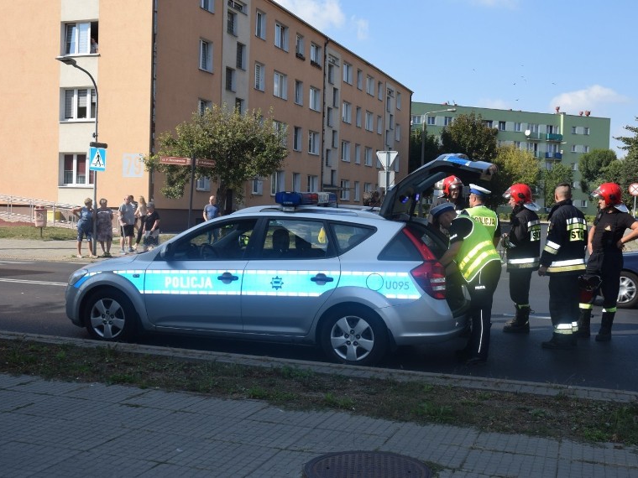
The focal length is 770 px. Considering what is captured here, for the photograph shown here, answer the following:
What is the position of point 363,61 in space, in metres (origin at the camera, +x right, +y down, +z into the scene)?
(3.28, -12.96, 56.41)

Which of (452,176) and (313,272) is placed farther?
(452,176)

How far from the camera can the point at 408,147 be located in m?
69.3

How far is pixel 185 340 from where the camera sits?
8.73 m

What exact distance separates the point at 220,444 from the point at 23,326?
5.56 metres

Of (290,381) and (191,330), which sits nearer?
(290,381)

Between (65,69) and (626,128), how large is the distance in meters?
24.8

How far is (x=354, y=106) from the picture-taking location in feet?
181

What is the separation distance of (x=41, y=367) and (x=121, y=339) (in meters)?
1.69

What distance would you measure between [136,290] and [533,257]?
4564 mm

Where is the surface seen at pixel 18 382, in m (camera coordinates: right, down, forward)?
(-2.37, 1.14, 6.07)

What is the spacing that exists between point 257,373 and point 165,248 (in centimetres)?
220

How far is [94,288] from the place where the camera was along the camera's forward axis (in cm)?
828

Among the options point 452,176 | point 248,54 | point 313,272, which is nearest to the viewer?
point 313,272

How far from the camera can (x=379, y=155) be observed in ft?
68.0

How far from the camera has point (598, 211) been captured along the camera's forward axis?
9715 mm

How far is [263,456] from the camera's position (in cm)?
452

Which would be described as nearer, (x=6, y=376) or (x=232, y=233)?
(x=6, y=376)

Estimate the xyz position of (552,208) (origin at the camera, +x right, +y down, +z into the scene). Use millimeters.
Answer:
(2691, -353, 8917)

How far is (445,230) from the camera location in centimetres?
888

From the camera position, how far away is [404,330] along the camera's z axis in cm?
714

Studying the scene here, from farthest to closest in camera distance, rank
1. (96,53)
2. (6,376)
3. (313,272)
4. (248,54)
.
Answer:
(248,54) > (96,53) > (313,272) > (6,376)

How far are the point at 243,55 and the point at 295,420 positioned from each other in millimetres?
35049
